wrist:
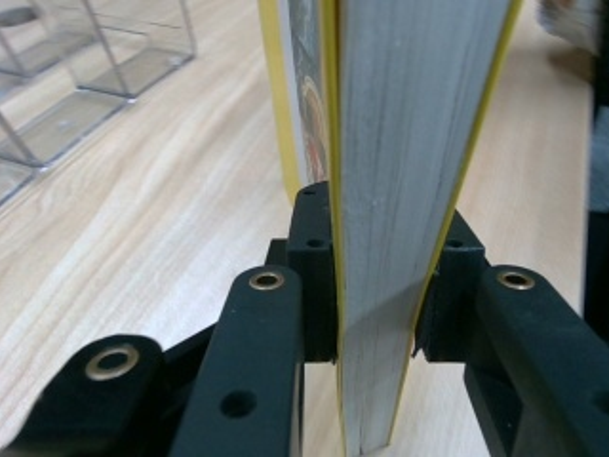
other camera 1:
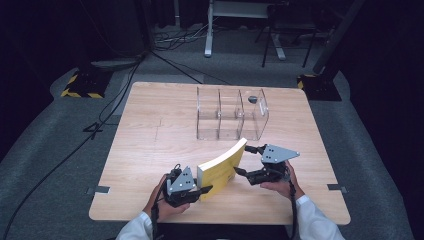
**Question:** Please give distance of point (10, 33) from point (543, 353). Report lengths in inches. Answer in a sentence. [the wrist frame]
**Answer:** A straight line from point (10, 33) to point (543, 353) would be 19.4 in long.

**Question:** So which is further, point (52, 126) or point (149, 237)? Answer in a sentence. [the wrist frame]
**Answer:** From the camera's viewpoint, the farther of point (52, 126) and point (149, 237) is point (52, 126).

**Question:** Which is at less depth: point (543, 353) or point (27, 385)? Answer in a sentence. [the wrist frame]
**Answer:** When point (543, 353) and point (27, 385) are compared by distance to the camera, the closer is point (543, 353).

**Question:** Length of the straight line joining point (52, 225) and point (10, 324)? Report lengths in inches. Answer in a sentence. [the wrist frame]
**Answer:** A straight line from point (52, 225) to point (10, 324) would be 2.3 in long.

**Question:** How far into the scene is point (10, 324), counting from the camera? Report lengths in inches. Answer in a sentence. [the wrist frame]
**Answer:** The estimated depth of point (10, 324) from the camera is 7.6 in.

